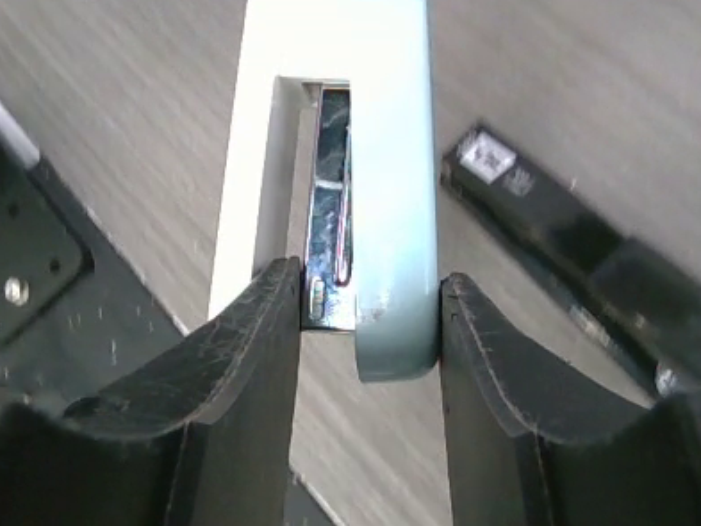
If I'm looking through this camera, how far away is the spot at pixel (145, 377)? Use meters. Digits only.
0.089
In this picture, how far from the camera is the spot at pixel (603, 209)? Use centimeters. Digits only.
29.8
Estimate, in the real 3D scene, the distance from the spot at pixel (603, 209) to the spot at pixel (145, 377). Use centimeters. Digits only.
25.1
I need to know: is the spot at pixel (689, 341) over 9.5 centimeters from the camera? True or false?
True
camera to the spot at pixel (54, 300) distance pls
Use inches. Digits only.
13.6
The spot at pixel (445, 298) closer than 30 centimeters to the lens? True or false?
True
